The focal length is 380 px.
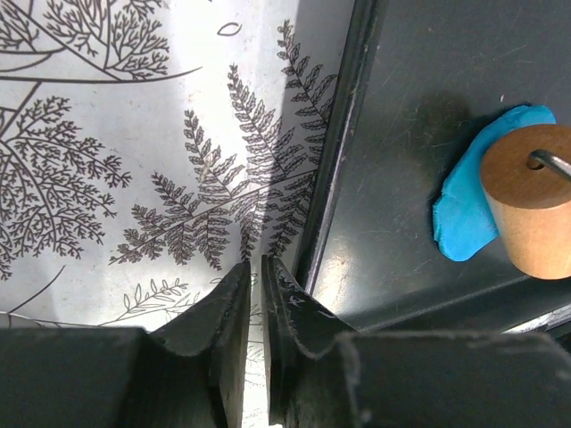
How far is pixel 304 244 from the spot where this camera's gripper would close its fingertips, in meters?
0.022

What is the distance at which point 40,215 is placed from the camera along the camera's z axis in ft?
0.332

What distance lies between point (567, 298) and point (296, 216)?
0.908 ft

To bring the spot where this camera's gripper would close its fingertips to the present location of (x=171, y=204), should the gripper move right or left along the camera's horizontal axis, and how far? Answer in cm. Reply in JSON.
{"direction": "left", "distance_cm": 2.4}

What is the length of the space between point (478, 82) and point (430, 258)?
96 millimetres

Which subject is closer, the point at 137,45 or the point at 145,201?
the point at 137,45

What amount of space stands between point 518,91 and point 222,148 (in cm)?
14.4

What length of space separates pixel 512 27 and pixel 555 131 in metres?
0.045

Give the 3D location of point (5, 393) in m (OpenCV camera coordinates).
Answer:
(-0.022, 0.014, 0.029)

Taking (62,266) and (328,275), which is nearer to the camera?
(62,266)

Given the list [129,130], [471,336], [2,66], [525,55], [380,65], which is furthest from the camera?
[525,55]

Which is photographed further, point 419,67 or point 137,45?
point 419,67

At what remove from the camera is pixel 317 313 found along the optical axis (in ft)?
0.291

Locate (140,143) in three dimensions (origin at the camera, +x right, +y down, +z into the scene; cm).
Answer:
(-4.1, -2.0, 10.6)

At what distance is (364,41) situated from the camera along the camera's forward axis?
120mm

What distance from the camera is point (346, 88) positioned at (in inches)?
4.98

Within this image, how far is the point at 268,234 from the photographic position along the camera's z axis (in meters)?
0.148

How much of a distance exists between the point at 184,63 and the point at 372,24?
0.191 feet

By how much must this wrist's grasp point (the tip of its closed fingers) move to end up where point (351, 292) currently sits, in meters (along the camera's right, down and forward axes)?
(0.045, 0.020, 0.047)

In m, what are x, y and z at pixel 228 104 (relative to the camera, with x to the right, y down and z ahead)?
(-0.017, -0.032, 0.113)

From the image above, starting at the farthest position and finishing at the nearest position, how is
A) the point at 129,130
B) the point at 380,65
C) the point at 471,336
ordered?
the point at 380,65 → the point at 129,130 → the point at 471,336

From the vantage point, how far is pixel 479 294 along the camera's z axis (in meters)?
0.274

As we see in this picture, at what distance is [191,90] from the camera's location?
106mm

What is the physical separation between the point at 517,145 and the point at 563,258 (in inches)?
2.34

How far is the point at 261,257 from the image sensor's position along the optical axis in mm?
147

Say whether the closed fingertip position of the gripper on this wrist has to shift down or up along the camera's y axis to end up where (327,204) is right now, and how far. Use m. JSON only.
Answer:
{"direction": "up", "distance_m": 0.024}

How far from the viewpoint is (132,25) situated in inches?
3.57
